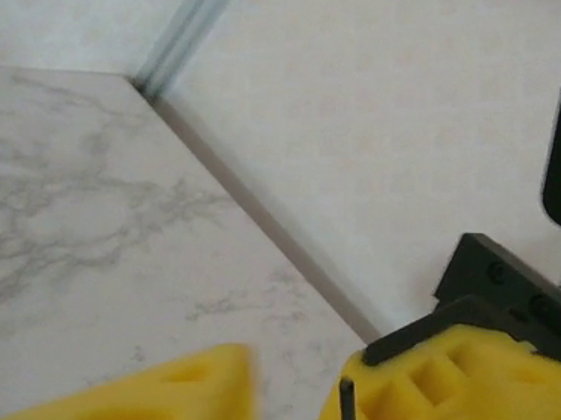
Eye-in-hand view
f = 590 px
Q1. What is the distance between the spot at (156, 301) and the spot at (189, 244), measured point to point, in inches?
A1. 3.9 inches

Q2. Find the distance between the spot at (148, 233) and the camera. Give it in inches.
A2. 23.4 inches

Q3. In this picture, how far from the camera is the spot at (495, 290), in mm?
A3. 159 millimeters

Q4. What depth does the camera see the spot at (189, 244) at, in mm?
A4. 619 millimeters

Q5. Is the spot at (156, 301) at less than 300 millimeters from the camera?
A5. no

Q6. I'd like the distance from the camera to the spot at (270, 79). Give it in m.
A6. 0.759 meters

